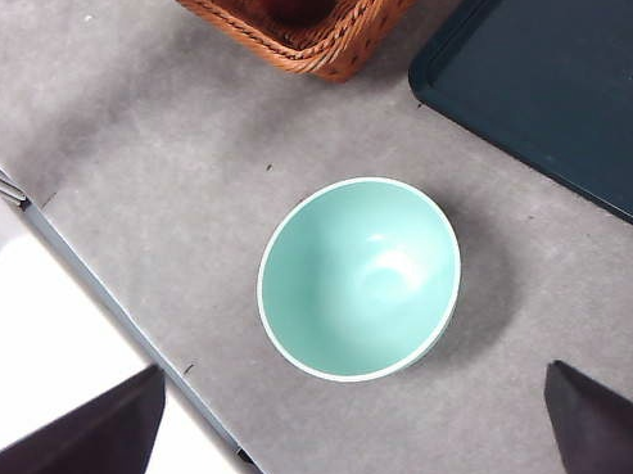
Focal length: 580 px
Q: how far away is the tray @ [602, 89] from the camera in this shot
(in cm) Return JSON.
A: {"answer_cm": 36.1}
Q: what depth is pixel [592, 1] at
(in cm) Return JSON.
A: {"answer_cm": 38.7}
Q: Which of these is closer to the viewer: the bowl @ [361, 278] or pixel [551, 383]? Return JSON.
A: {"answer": "pixel [551, 383]"}
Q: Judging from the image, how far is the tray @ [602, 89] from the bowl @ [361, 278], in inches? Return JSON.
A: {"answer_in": 7.7}
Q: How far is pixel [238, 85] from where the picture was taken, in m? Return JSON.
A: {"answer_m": 0.493}
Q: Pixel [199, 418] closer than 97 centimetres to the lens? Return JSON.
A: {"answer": true}
